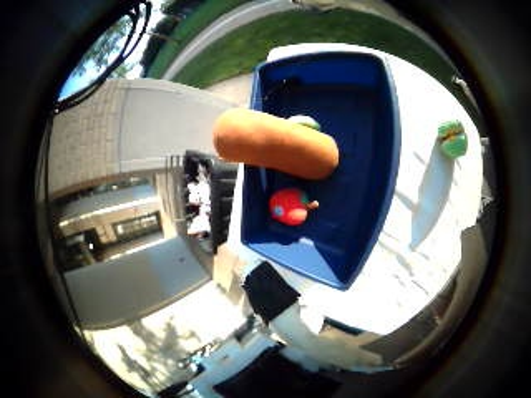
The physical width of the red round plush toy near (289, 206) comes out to eight centimetres.
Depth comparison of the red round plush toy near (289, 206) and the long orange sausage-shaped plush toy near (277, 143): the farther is the red round plush toy.
